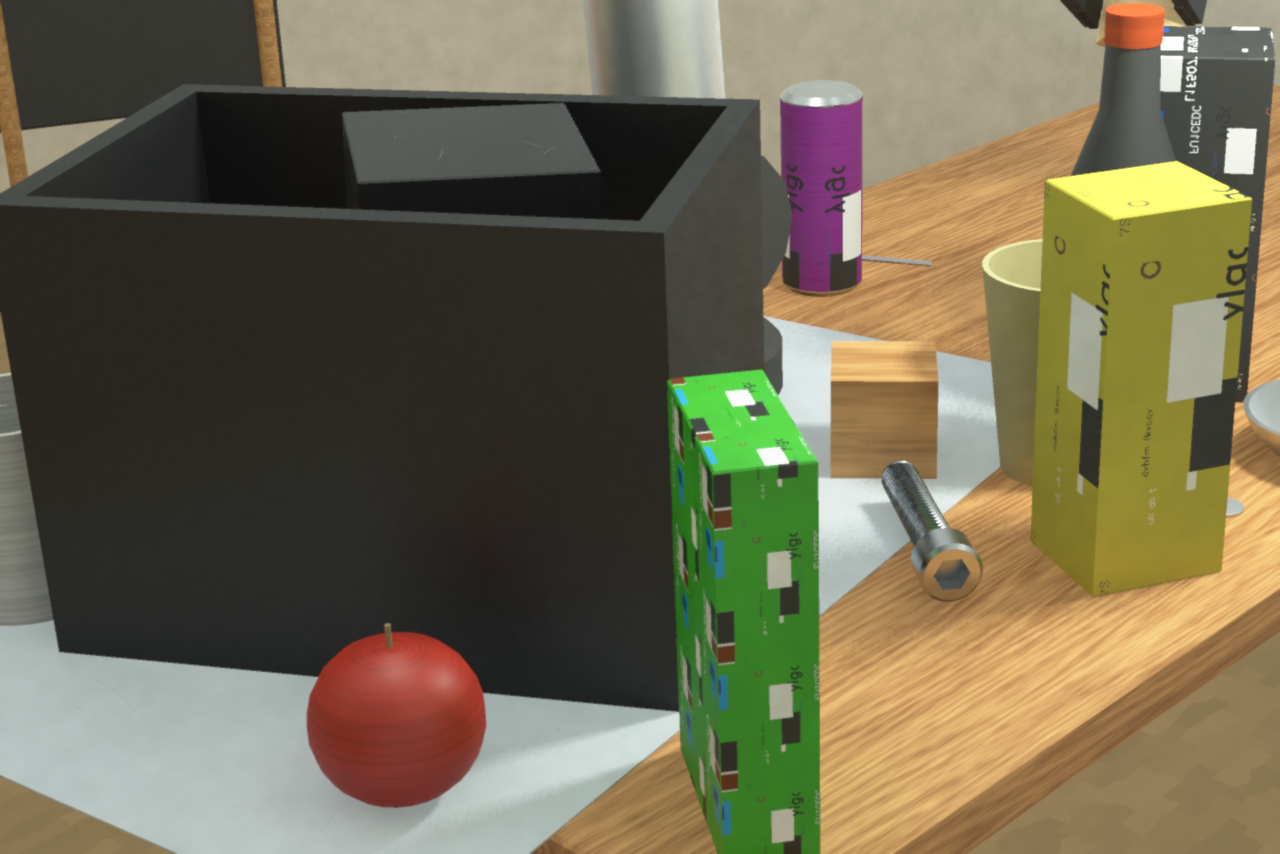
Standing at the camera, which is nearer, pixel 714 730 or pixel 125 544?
pixel 714 730

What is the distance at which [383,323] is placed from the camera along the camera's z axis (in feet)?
2.883

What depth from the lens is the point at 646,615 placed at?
0.905m

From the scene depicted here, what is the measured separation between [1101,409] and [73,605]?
1.582 feet

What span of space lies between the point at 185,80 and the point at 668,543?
93.29 inches

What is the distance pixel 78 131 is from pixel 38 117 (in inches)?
42.44

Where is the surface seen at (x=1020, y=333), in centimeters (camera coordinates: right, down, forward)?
(19.4, -4.8, 107.4)

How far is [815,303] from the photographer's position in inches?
54.31

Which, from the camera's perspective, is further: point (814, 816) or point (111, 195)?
point (111, 195)

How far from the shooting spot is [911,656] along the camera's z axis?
0.959 meters

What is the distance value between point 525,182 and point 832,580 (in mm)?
258

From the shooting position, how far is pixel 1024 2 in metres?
4.630

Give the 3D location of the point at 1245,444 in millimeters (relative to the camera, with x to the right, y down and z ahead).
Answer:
(331, 10, 1154)

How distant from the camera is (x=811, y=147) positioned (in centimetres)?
134.6

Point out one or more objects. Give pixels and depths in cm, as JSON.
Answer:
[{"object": "box", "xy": [746, 611], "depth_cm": 76.9}, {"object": "bolt", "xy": [934, 543], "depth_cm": 99.4}]

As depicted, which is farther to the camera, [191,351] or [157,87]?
[157,87]

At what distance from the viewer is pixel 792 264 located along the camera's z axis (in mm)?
1387

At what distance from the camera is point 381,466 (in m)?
0.907
